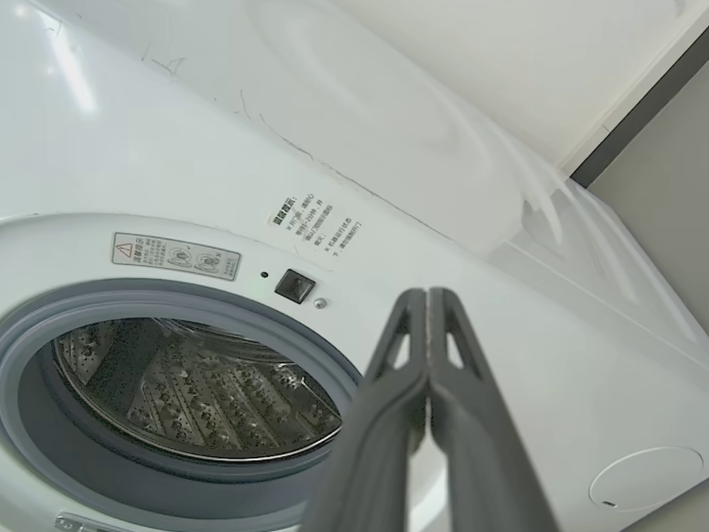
Is the separation between the spot at column 1, row 419 and the camera under 40 inches? -> yes
how far away is the spot at column 341, row 37 from the camera in this shot -> 22.8 inches
From the camera, how far is the spot at column 154, row 404? -> 29.3 inches
